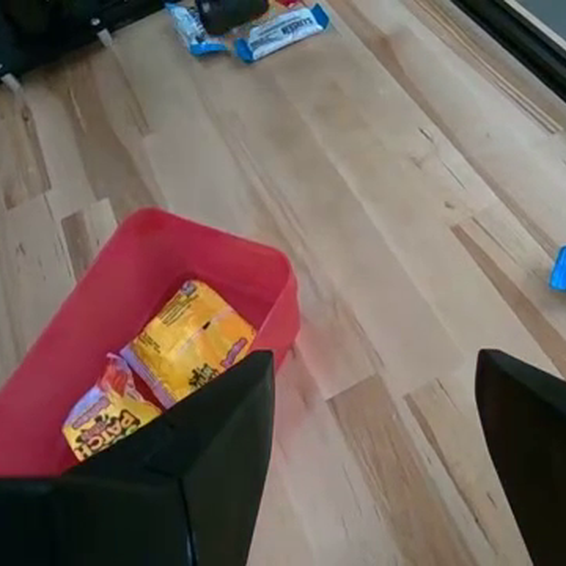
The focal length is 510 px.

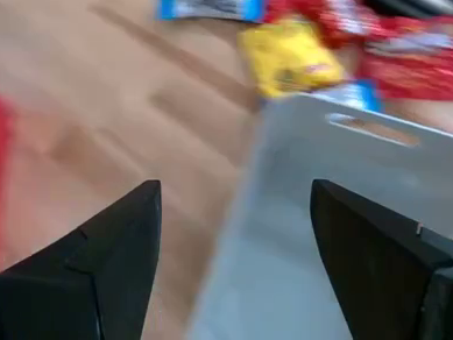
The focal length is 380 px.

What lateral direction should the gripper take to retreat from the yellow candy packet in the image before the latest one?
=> right
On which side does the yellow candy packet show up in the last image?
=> right
